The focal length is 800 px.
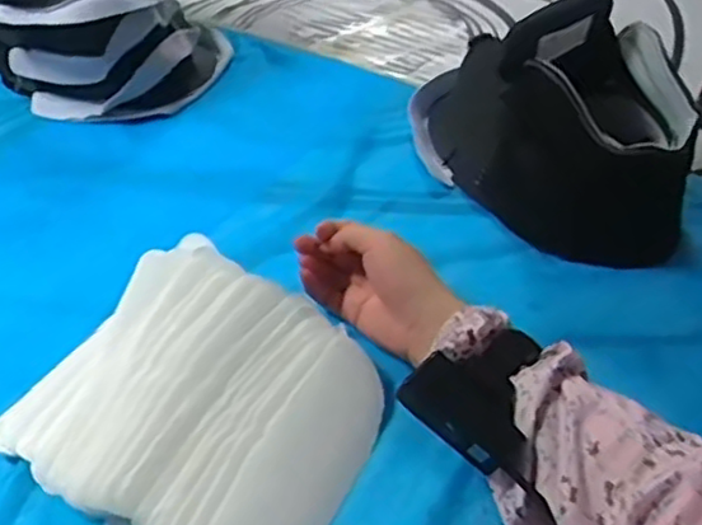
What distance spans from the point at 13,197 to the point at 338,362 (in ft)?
1.246

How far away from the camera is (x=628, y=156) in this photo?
1.759ft

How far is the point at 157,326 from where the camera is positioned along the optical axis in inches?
20.94

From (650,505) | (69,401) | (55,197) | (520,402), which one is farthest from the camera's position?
(55,197)

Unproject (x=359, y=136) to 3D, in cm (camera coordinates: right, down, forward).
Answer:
(0.8, -11.8, 75.3)

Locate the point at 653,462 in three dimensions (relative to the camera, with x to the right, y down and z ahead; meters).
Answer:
(0.156, 0.103, 0.413)

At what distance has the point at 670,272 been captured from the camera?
0.597 meters

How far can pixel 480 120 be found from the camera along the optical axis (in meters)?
0.669

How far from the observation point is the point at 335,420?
0.510m

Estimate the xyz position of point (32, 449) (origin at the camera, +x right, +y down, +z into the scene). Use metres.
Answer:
(-0.195, 0.115, 0.497)

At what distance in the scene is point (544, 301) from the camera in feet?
1.942

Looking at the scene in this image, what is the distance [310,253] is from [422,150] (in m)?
0.192

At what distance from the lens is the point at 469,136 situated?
67.6 cm

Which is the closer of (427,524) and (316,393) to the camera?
(427,524)

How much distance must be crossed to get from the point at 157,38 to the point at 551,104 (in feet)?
1.352

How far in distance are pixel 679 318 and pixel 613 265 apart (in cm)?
7.1

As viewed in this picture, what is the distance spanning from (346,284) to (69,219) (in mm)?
276

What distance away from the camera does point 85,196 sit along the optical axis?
2.379ft

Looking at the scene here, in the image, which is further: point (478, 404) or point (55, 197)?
point (55, 197)

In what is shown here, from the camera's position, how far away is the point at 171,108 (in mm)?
815

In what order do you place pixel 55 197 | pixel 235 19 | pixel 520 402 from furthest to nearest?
pixel 235 19 > pixel 55 197 > pixel 520 402

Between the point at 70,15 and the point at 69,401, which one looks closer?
the point at 69,401

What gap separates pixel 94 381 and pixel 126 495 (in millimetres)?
93
